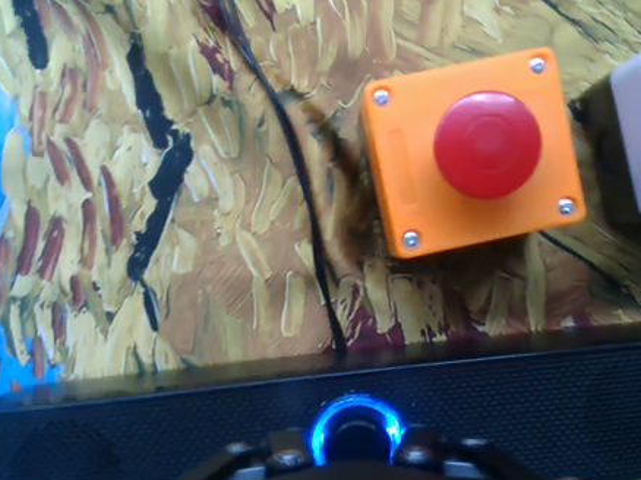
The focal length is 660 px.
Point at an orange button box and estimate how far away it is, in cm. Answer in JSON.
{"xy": [474, 150], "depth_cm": 23.5}
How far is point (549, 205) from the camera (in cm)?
26.1
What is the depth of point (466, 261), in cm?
31.8
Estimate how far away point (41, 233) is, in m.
0.308
